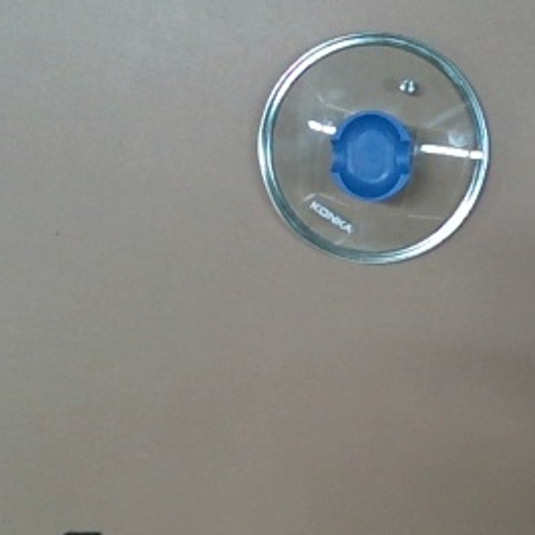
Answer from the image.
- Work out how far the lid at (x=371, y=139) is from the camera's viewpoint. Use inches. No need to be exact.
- roughly 21 inches
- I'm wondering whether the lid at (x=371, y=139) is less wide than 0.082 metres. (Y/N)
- N
